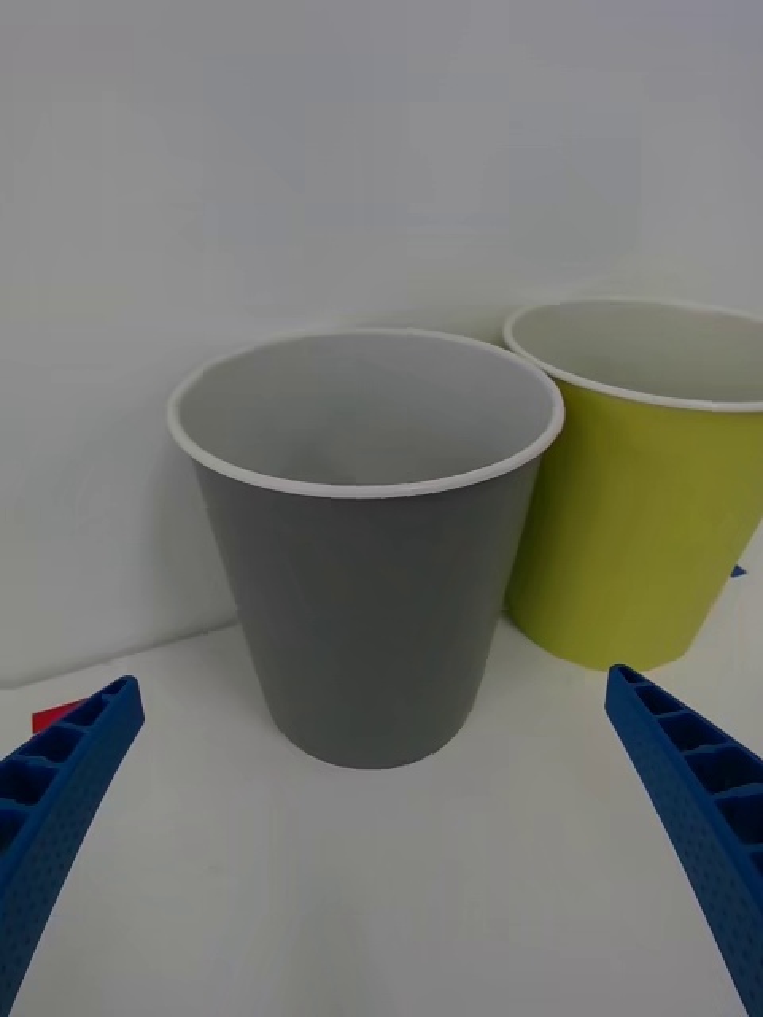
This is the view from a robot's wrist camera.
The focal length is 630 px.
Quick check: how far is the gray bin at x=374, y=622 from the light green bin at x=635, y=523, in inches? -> ~7.1 in
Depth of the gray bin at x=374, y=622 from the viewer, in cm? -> ~31.5 cm
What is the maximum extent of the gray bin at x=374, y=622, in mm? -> ~265 mm
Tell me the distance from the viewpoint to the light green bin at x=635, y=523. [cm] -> ~38.3 cm
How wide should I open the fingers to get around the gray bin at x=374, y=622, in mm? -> ~179 mm
